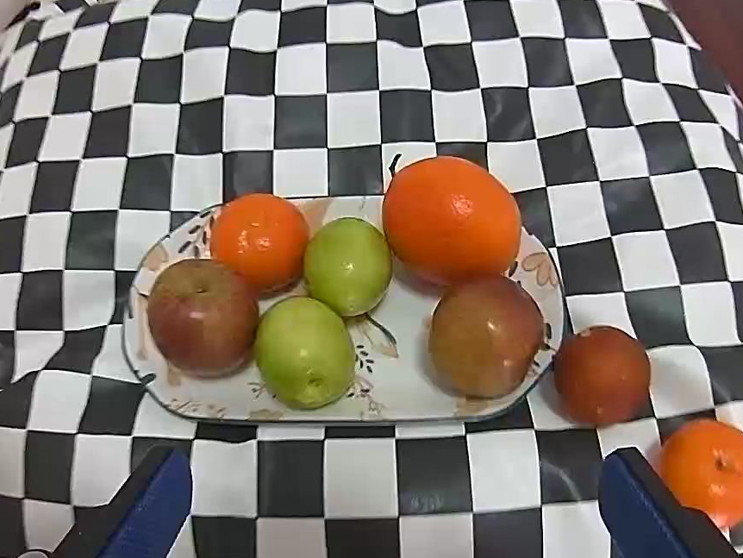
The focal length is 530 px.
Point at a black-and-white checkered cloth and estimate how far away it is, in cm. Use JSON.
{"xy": [309, 81], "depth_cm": 37.1}
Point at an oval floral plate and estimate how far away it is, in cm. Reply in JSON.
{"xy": [533, 270], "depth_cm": 33.0}
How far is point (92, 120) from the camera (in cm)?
35.2
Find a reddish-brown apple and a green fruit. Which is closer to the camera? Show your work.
Reddish-brown apple: pixel (484, 335), depth ≈ 26.3 cm
Green fruit: pixel (347, 266), depth ≈ 29.7 cm
Comparison: 26.3 < 29.7
Closer: reddish-brown apple
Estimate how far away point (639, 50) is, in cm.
36.6
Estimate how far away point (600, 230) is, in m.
0.339
